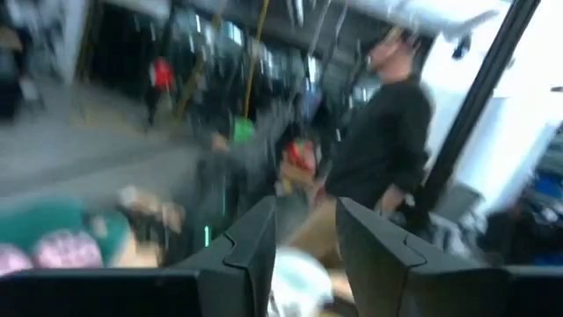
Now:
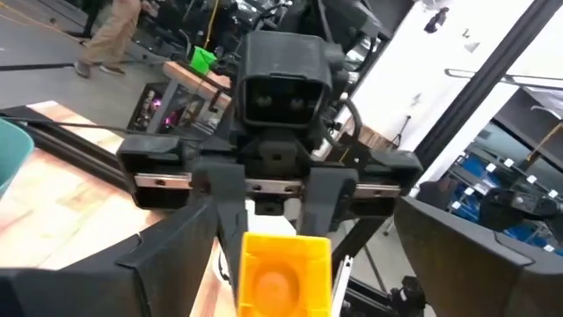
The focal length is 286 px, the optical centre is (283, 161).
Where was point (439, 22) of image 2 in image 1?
[465, 47]
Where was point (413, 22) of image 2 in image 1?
[439, 53]
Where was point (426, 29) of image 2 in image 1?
[454, 56]
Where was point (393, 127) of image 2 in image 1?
hidden
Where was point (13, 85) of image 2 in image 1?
[99, 177]
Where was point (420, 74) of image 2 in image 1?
[457, 100]
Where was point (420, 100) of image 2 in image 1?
hidden
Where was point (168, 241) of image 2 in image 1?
on the gripper
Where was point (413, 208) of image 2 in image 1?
on the gripper
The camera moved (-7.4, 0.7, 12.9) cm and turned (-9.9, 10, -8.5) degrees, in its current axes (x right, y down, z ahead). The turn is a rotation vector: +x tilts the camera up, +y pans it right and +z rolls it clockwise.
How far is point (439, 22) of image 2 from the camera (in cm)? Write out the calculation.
Match in image 1: (465, 47)
Lens distortion: small
Corrected for the turn = (465, 47) rotated by (9.9, -10, 8.5) degrees = (429, 25)
Shift in x = 429 - 439 = -10 px
Pixels from centre = 429 - 283 = 146 px
Depth = (focal length * move right - pixels from centre * move ahead) / shift = (286 * (-7.4) - 146 * 12.9) / (-10) = (-2116.4 - 1883.4) / (-10) = -3999.8 / (-10) = 400.0 cm
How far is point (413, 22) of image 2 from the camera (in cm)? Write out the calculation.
Match in image 1: (439, 53)
Lens distortion: small
Corrected for the turn = (439, 53) rotated by (9.9, -10, 8.5) degrees = (405, 25)
Shift in x = 405 - 413 = -8 px, too small to triangulate
Depth ~ 428.5 cm
